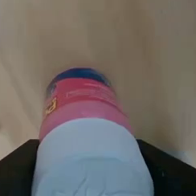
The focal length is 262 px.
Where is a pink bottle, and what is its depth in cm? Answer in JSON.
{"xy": [85, 130], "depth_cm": 8.1}
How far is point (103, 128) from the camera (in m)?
0.082
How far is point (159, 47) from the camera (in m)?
0.140
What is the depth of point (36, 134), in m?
0.216
